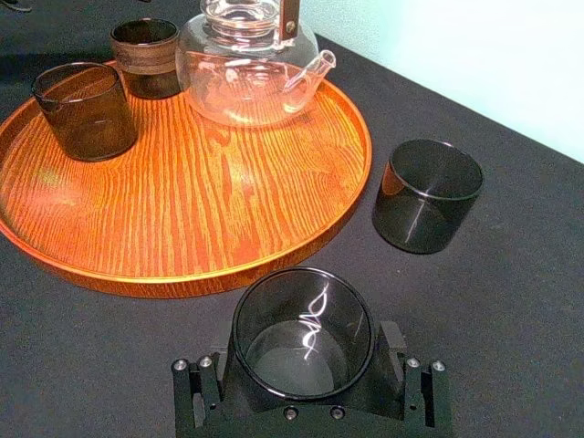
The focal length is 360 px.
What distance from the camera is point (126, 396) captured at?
7.61 inches

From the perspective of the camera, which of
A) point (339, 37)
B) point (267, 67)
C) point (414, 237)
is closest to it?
point (414, 237)

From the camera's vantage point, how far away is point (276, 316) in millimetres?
202

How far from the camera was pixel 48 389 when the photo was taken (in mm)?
194

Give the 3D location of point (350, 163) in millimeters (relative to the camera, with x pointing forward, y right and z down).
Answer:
(330, 52, -56)

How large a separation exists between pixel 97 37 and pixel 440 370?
0.576 metres

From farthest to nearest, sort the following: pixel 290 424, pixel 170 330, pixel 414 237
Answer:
pixel 414 237 > pixel 170 330 > pixel 290 424

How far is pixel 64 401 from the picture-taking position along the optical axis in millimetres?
190

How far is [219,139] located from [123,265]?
0.515 feet

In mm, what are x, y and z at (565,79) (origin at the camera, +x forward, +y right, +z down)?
(335, 255, -136)

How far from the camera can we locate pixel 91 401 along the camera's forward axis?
0.627ft

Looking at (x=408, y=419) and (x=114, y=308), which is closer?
(x=408, y=419)

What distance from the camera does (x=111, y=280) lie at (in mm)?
219

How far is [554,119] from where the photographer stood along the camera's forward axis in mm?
357

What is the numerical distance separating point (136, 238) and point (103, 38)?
382mm

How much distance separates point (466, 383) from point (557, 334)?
0.077m

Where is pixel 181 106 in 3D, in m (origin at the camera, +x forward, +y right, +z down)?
(0.380, -0.120, -0.126)

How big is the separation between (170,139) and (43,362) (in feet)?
0.701

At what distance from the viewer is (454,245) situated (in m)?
0.275

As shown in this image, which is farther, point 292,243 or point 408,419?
point 292,243

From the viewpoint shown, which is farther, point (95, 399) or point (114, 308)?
point (114, 308)

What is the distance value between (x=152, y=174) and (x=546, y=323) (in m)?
0.316

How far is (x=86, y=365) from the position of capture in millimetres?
203
